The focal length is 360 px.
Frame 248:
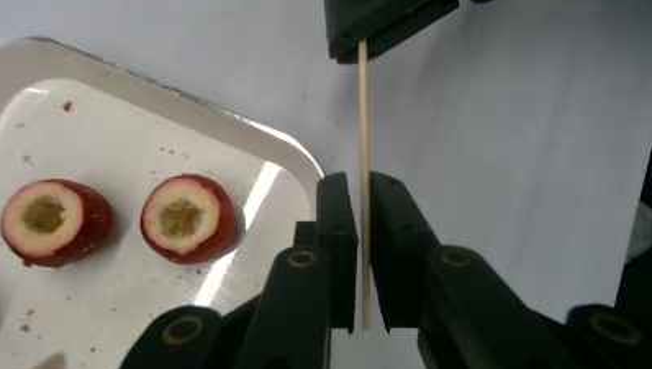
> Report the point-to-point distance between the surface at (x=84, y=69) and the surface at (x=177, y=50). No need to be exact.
Roughly 37 millimetres.
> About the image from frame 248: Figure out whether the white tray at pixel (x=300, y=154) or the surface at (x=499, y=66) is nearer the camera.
The white tray at pixel (x=300, y=154).
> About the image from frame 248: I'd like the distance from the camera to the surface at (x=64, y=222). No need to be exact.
Roughly 115 millimetres.
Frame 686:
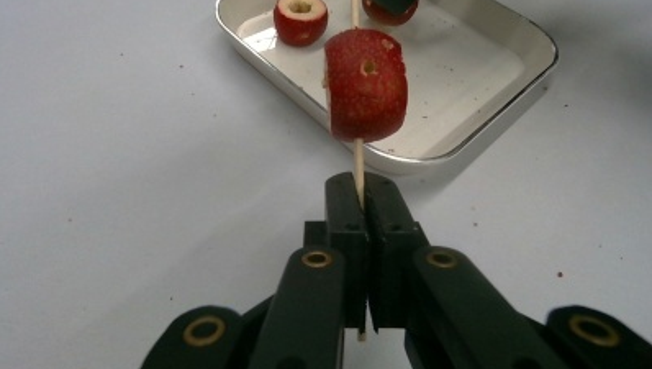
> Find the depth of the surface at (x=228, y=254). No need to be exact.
Roughly 131 millimetres.
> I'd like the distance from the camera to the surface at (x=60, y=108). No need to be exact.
Roughly 159 millimetres.
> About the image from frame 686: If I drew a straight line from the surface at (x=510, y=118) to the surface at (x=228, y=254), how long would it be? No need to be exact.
Roughly 159 millimetres.
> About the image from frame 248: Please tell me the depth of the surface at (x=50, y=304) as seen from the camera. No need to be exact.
Roughly 128 millimetres.
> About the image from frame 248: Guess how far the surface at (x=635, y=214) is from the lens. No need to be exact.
Roughly 145 millimetres.
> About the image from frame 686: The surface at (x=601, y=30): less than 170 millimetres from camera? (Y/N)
N.
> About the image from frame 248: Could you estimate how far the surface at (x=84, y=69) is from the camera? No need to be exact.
Roughly 137 millimetres.
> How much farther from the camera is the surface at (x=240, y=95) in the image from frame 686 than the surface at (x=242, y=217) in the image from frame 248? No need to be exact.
39 millimetres.
